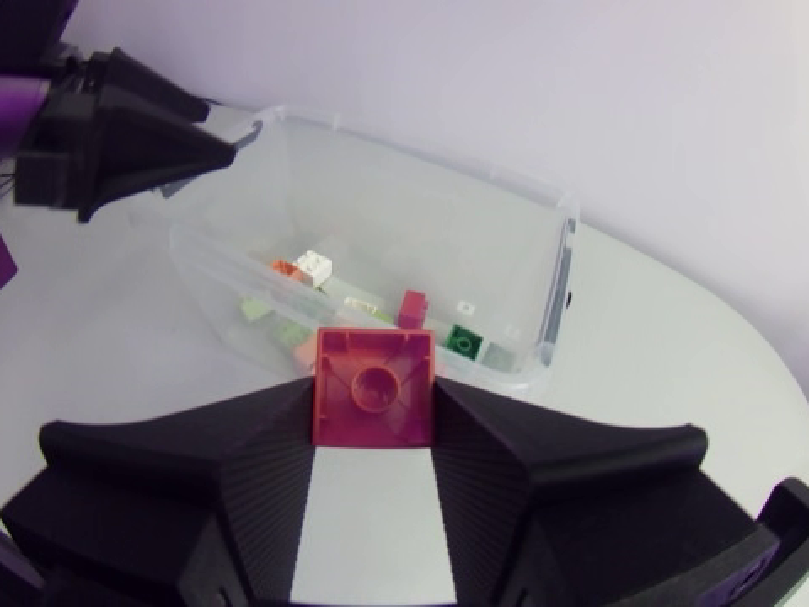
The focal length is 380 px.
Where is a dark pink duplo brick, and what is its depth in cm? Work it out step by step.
Location: (373, 365)
Opposite edges: (373, 329), (373, 447)
Span in the image = 447 - 329 = 118 px
Physical span ≈ 3.1 cm
Distance from the camera = focal length * physical span / span in the image = 380 * 3.1 / 118 = 10.0 cm
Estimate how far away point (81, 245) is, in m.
0.44
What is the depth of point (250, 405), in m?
0.07
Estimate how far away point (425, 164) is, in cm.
29.7
